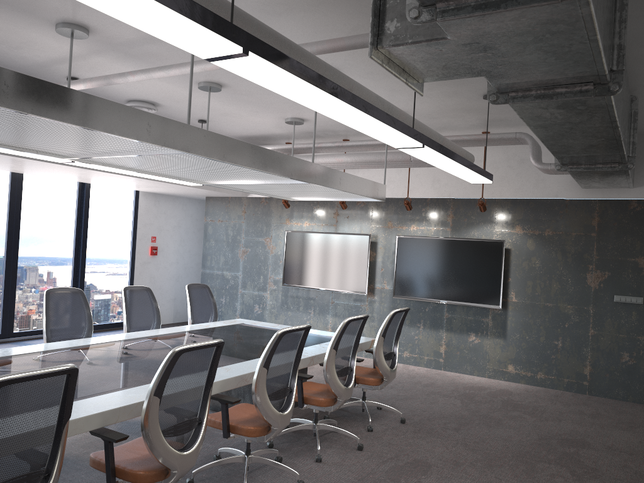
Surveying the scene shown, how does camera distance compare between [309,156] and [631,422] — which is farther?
[309,156]

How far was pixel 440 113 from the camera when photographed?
6.53 metres

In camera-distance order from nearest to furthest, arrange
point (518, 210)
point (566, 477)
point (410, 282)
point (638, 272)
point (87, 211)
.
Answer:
point (566, 477), point (638, 272), point (518, 210), point (410, 282), point (87, 211)

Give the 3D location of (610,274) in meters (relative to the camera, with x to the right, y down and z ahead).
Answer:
(3.68, 0.42, 7.12)

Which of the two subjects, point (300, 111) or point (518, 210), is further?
point (518, 210)

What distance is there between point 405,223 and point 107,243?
207 inches

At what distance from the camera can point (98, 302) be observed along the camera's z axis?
383 inches

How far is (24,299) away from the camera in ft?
28.4

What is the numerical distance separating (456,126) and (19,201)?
6.54m

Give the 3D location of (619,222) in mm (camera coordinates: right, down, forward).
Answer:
(3778, -244, 7092)

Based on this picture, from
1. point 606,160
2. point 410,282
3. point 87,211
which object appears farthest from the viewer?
point 87,211

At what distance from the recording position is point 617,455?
5.01 metres

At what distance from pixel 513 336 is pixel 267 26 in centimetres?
602

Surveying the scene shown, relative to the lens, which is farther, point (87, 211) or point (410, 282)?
point (87, 211)

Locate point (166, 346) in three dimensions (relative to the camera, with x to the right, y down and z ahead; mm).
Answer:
(-1380, 932, 4966)

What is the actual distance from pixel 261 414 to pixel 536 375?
16.5 ft

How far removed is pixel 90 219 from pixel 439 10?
861cm

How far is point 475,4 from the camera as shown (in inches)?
81.9

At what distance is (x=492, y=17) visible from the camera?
7.41 feet

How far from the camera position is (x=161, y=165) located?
183 inches

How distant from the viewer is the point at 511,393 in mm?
7058

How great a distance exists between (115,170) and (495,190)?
199 inches

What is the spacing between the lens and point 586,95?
3048 mm
